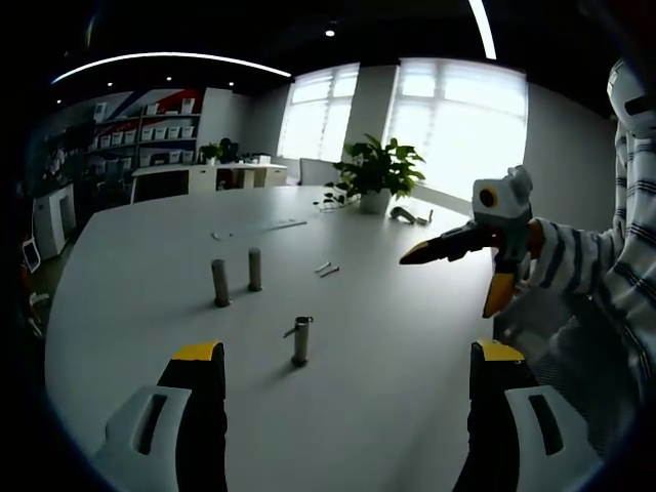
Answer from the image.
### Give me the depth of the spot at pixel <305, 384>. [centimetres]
19.0

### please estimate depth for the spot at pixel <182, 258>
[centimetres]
34.1

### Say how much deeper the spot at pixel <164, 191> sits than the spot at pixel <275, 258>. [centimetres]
208.2

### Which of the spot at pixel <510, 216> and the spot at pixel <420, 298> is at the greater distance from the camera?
spot at pixel <420, 298>

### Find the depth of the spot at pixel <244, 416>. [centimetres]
13.9

